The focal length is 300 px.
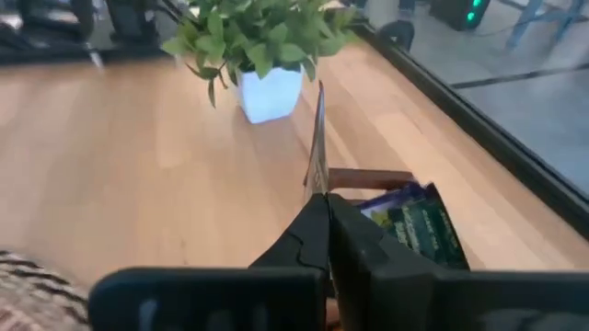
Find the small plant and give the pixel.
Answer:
(262, 41)

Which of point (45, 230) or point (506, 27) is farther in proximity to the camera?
point (506, 27)

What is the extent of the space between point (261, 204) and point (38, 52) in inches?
15.90

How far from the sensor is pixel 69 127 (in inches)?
12.58

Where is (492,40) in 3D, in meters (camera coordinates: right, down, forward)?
(1.782, -1.103, 2.629)

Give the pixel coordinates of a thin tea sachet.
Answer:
[317,138]

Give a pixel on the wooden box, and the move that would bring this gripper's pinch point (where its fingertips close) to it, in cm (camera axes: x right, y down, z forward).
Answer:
(374, 179), offset (6.0, -0.5, 15.2)

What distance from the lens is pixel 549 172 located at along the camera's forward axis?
0.277 m

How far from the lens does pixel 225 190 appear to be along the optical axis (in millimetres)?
267

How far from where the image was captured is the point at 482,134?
1.076 ft

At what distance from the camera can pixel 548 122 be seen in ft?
5.873

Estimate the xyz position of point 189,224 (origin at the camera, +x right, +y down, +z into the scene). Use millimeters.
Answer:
(-84, 49, 239)

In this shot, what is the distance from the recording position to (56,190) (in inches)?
10.08

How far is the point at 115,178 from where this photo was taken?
270mm

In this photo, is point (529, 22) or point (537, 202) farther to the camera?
point (529, 22)

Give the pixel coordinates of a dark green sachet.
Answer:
[419,225]

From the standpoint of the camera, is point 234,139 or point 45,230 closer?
point 45,230

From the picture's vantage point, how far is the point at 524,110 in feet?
6.176

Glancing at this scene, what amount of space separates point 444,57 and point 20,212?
2.721 m

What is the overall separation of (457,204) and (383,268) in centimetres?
24.6

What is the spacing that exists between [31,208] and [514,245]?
39.6 centimetres
